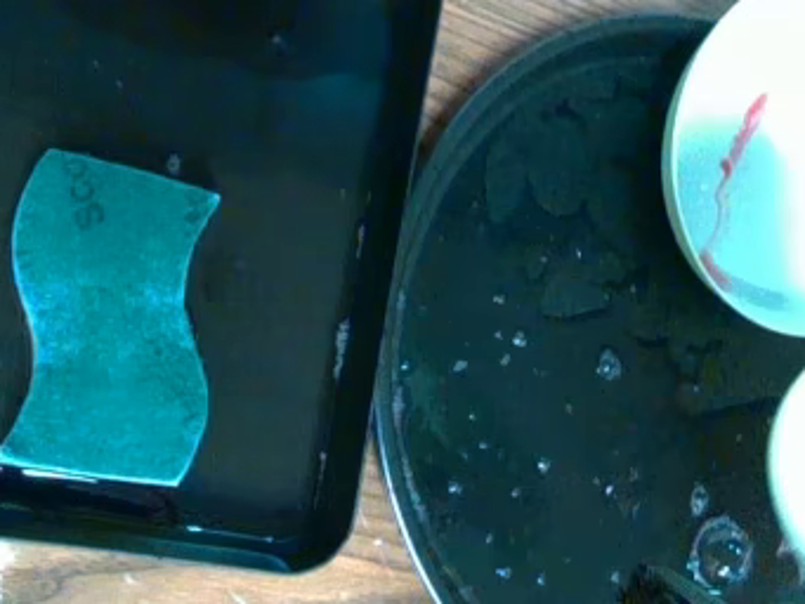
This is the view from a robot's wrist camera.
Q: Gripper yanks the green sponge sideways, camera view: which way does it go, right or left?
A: Right
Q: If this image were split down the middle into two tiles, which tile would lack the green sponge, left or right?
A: Right
